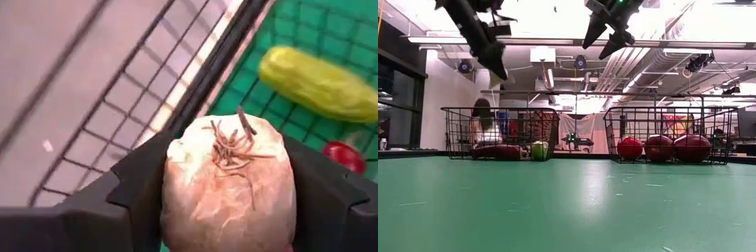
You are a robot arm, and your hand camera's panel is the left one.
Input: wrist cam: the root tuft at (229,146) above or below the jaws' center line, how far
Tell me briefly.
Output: A correction of 13 millimetres up.
